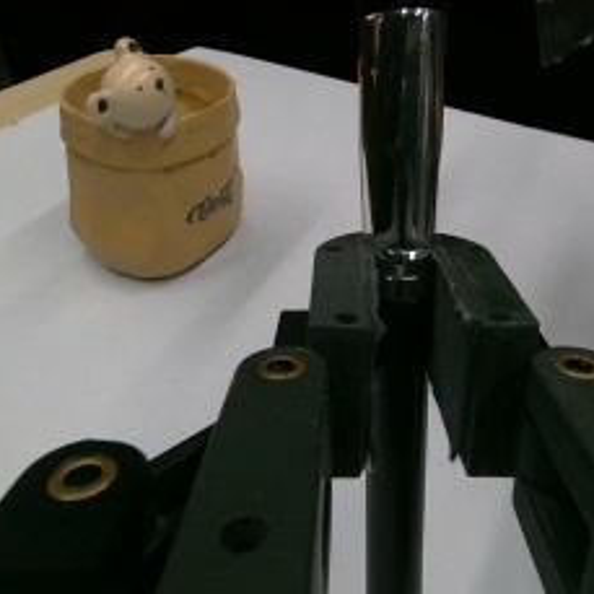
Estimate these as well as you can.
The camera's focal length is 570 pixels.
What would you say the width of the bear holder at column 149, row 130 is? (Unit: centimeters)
That'd be about 7.2 cm.
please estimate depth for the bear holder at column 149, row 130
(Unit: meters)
That's 0.219 m.
